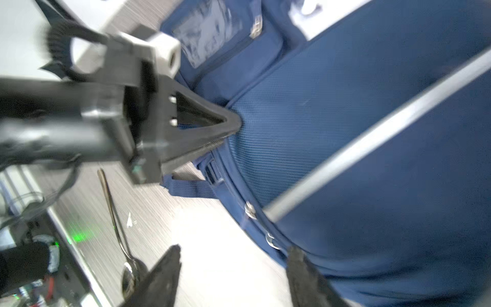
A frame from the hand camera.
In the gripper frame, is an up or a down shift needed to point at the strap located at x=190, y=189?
down
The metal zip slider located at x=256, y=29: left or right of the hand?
right
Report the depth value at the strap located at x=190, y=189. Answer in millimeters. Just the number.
272
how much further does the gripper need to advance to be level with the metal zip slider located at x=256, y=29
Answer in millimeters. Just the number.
169
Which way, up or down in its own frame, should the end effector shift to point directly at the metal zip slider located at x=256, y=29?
up
